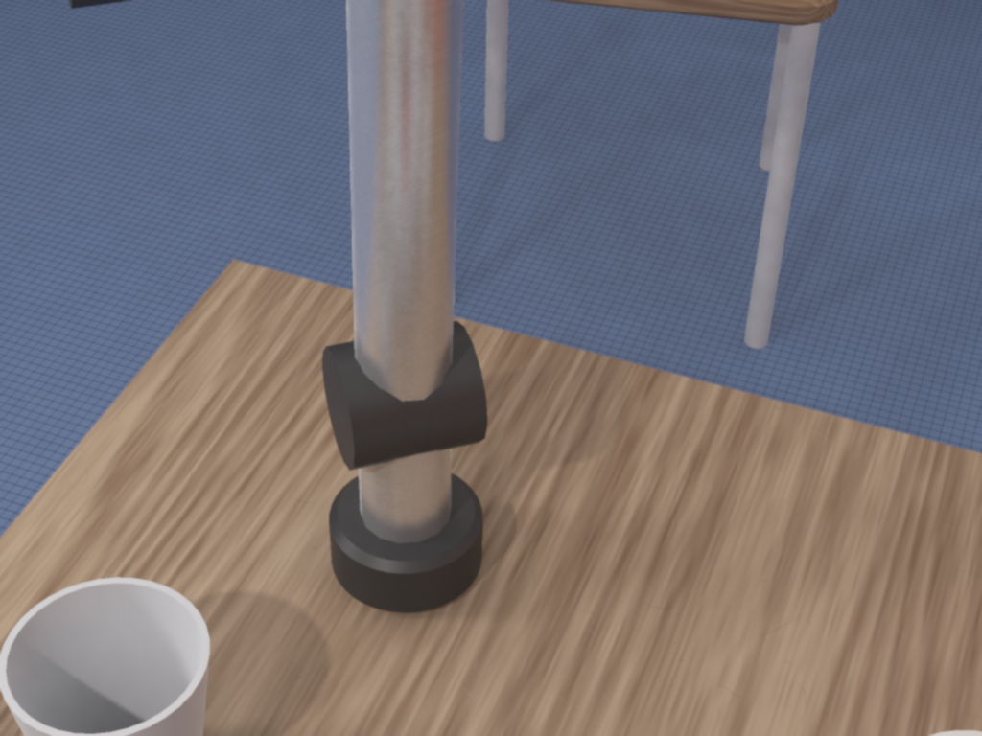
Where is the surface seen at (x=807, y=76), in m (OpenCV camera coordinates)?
(0.331, -0.305, 1.759)

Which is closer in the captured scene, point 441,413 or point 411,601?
point 441,413

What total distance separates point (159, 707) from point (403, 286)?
0.702ft

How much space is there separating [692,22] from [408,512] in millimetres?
1951

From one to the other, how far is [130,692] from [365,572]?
119mm

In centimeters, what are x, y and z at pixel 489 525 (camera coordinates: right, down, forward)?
(-0.1, 7.8, 83.3)

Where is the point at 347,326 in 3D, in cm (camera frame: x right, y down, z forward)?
(-8.1, -2.3, 94.8)

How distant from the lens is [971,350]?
2.00 m

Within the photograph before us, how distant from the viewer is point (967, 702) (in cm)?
75.5

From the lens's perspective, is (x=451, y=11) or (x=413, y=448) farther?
(x=413, y=448)

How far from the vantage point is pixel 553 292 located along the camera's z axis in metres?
2.07

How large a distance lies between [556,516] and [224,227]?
1399 millimetres

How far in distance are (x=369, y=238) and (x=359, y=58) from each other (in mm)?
82

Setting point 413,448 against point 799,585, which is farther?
point 799,585

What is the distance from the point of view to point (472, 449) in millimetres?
873

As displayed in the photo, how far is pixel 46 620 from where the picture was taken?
0.68m

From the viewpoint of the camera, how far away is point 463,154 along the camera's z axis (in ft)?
7.54

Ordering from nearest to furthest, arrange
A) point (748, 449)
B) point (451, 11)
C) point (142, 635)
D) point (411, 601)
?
1. point (451, 11)
2. point (142, 635)
3. point (411, 601)
4. point (748, 449)

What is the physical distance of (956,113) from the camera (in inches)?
94.60

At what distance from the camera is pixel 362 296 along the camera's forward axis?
0.68 meters

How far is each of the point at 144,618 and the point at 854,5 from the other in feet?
7.14

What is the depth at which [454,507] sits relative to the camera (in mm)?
793

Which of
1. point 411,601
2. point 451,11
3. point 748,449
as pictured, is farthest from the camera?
point 748,449
